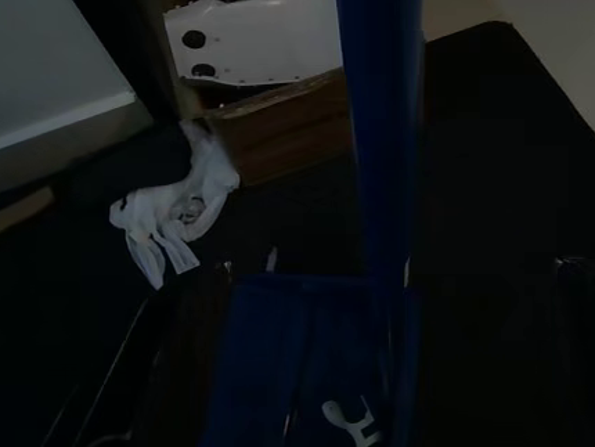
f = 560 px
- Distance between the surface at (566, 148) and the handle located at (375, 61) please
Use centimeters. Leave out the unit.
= 70.1
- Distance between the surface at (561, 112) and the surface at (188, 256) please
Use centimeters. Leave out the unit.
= 53.6
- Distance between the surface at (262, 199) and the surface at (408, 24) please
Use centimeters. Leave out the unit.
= 65.4
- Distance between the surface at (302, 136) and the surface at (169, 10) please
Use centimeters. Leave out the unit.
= 23.8
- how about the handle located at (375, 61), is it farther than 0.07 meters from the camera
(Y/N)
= Y.
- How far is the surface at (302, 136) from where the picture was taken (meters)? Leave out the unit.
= 0.704
